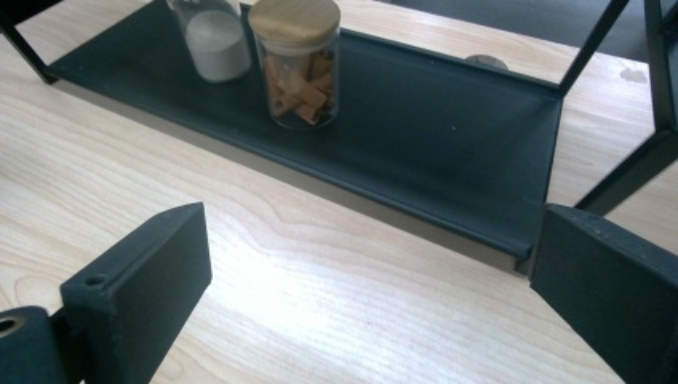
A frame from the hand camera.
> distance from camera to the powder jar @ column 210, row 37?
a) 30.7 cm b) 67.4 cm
a) 30.7 cm
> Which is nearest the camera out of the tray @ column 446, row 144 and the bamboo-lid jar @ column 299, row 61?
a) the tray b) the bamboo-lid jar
b) the bamboo-lid jar
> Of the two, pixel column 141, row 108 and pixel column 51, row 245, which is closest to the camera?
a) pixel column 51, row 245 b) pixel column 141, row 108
a) pixel column 51, row 245
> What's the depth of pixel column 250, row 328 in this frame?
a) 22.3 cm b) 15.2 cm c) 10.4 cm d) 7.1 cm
a) 22.3 cm
